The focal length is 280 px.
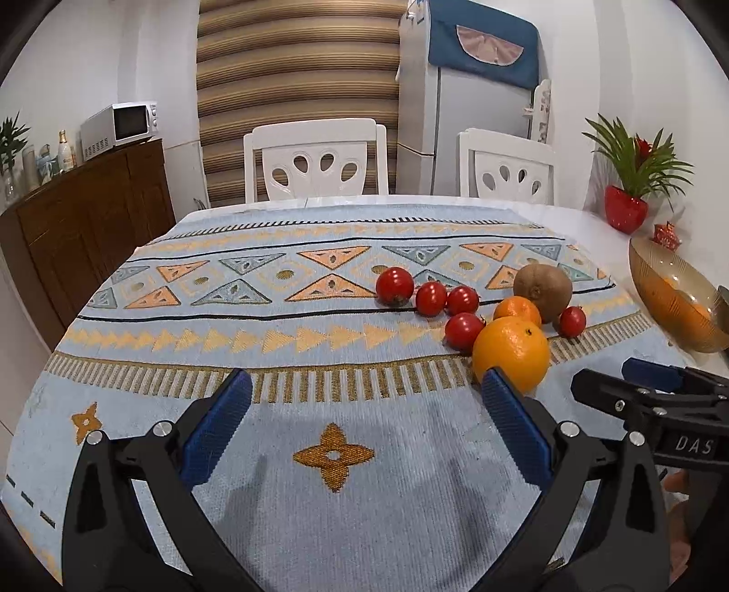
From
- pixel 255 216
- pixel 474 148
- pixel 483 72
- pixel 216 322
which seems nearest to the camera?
pixel 216 322

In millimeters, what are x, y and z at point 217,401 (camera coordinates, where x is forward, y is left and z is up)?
(80, 49, -37)

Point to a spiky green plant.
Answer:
(640, 171)

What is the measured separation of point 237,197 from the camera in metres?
1.68

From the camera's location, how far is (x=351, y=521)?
106mm

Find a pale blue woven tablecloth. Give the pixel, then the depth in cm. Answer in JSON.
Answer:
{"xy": [283, 456], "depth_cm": 13.6}

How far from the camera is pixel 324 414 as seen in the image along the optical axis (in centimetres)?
16.1

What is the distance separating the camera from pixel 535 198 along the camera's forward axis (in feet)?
2.30

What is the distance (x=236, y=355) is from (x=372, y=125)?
0.64 meters

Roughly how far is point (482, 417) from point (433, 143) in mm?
1148

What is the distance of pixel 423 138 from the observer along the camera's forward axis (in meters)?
1.03

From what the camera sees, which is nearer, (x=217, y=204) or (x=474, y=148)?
(x=474, y=148)

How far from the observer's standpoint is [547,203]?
0.71 meters

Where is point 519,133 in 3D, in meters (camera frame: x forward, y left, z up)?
(0.994, -0.708, 0.726)

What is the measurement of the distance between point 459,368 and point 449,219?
307mm

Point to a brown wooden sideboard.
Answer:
(87, 219)

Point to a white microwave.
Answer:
[121, 128]

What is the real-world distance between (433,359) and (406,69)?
4.918ft

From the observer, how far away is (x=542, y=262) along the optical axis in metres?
0.31

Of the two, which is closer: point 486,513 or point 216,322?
point 486,513

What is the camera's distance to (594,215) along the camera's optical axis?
0.63 m
